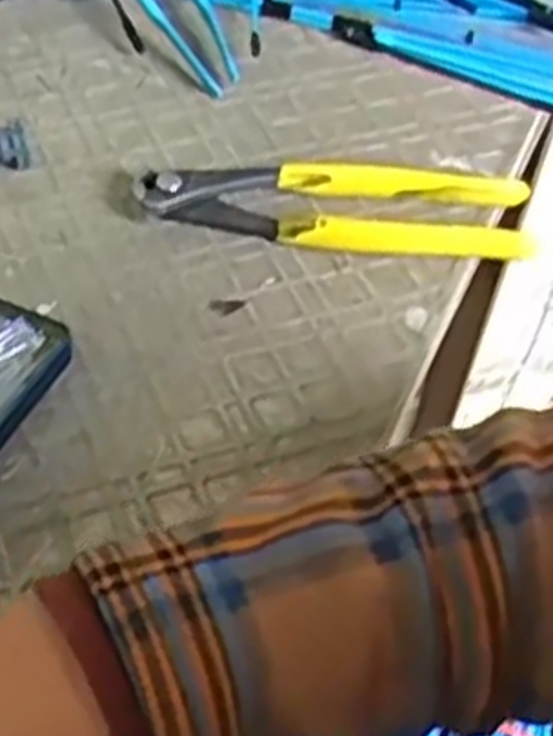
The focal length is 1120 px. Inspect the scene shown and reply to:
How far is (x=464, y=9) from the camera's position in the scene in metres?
0.586

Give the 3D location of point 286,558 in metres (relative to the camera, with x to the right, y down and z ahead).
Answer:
(0.002, 0.045, 0.262)

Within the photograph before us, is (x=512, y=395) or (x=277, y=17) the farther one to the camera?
(x=512, y=395)

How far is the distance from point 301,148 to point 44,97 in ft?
0.396

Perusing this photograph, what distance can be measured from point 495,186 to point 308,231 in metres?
0.084

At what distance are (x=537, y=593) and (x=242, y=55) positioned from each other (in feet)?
1.147

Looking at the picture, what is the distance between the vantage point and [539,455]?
288mm

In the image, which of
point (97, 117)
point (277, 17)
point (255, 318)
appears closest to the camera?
point (255, 318)

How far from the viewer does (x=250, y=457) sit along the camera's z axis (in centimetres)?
40.2

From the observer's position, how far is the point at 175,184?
1.568 ft

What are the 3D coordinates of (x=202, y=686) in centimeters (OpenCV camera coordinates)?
(-1.6, 7.0, 24.1)

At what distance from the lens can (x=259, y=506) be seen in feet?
0.907

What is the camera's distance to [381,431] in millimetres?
425

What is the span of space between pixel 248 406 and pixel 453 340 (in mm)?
472

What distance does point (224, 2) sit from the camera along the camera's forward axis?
578 mm

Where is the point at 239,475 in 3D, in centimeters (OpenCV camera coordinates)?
(-1.3, 3.8, 39.6)

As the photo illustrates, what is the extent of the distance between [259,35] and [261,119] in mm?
52

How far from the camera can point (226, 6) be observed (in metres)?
0.578

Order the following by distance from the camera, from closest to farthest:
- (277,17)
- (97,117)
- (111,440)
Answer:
(111,440), (97,117), (277,17)

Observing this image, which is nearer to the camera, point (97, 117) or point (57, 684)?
point (57, 684)

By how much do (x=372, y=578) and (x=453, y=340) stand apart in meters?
0.618

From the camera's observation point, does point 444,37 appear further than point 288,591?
Yes

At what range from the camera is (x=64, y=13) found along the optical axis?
1.888 ft
